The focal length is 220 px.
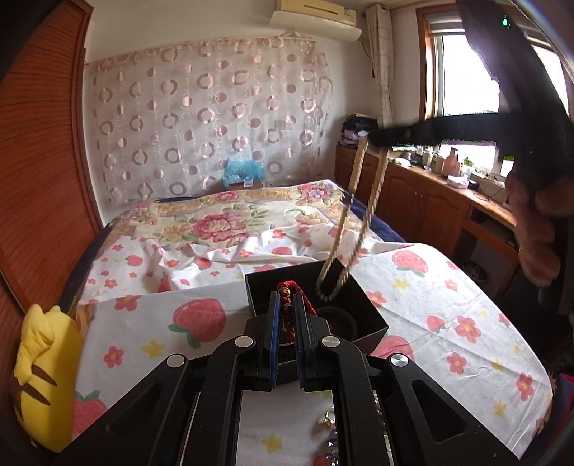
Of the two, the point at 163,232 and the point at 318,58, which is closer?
the point at 163,232

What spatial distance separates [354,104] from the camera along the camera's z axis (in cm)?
191.4

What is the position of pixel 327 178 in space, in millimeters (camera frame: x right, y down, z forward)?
(440, -703, 2283)

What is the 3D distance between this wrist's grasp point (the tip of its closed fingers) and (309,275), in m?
0.16

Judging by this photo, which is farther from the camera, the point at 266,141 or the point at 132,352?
the point at 266,141

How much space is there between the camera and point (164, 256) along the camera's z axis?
0.81 m

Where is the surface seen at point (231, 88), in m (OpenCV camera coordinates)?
(-0.479, -1.358, 1.530)

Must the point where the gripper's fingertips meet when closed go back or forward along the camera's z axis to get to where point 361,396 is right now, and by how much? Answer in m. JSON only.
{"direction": "back", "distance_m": 0.079}

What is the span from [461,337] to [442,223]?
4.005ft

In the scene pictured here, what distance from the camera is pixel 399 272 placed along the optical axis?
0.36 meters

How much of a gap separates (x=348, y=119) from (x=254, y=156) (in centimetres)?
102.8

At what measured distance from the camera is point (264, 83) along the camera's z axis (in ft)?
5.20

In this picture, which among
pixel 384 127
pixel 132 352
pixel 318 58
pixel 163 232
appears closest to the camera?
pixel 384 127

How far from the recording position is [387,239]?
977 mm

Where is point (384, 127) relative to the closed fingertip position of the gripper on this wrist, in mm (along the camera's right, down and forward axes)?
(75, -124, 10)

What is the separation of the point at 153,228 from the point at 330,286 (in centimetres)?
102.6

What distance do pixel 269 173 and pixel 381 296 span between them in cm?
193.9

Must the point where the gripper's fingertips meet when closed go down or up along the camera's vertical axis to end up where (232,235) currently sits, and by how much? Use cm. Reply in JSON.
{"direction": "up", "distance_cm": 7.3}

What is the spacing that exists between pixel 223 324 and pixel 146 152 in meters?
1.96

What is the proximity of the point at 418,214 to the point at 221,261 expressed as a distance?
1318 millimetres

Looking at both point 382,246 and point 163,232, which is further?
point 163,232

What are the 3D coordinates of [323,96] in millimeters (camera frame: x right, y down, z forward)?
(355, -1434, 1783)

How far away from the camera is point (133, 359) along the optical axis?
0.659 ft

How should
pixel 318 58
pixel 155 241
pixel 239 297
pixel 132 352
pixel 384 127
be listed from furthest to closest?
pixel 318 58 → pixel 155 241 → pixel 239 297 → pixel 132 352 → pixel 384 127

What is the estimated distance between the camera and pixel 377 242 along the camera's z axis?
0.72 m

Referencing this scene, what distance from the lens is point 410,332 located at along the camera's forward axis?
253 millimetres

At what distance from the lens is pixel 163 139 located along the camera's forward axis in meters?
1.55
